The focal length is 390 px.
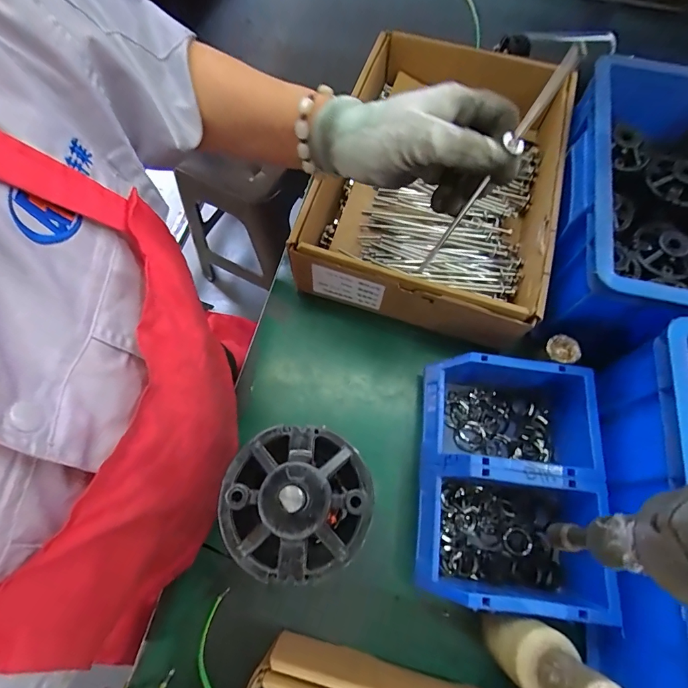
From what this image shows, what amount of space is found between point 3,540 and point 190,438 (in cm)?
10.1

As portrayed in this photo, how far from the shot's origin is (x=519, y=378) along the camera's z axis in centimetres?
40.8

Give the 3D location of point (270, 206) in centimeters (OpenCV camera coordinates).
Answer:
(-17.5, -32.8, 94.0)

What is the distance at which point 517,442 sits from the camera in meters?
0.42

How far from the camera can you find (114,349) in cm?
21.9

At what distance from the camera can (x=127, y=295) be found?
23.0 cm

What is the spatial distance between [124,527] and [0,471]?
0.07m

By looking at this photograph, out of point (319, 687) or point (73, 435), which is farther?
point (319, 687)

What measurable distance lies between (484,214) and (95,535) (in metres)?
0.48

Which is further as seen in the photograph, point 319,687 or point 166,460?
point 319,687

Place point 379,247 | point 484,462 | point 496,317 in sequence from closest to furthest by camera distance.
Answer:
1. point 484,462
2. point 496,317
3. point 379,247

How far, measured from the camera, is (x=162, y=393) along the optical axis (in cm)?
22.5

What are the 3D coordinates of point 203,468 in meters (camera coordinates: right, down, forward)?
(-0.101, 0.089, 0.283)

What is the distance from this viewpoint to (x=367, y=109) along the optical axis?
0.28 meters

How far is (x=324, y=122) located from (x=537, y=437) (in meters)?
0.37

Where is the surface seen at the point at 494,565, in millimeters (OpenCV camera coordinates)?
(143, 210, 375)

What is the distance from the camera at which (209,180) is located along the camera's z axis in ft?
3.08

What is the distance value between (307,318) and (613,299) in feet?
1.02

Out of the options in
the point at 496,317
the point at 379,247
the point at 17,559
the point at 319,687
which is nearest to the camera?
the point at 17,559

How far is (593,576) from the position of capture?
0.37 m

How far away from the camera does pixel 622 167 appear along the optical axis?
1.480 ft

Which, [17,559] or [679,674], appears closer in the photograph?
[17,559]

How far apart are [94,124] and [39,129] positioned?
38mm
